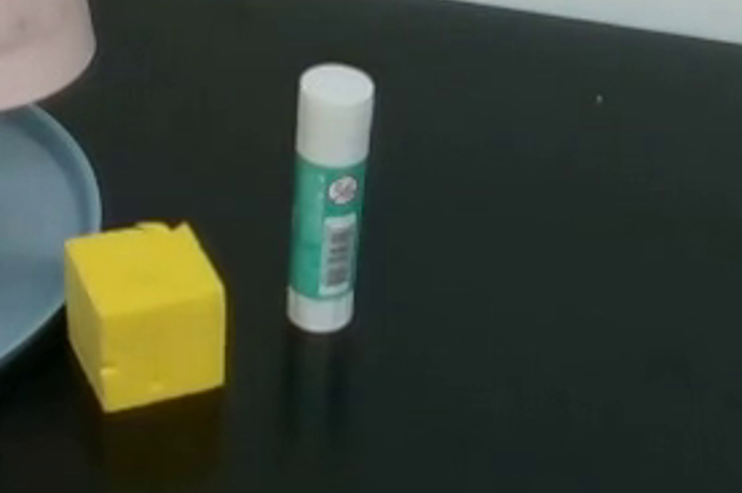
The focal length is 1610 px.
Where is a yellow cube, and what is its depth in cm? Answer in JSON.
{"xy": [145, 296], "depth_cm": 36.9}
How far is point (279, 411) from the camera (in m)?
0.39
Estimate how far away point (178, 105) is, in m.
0.47
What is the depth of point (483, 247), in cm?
44.8
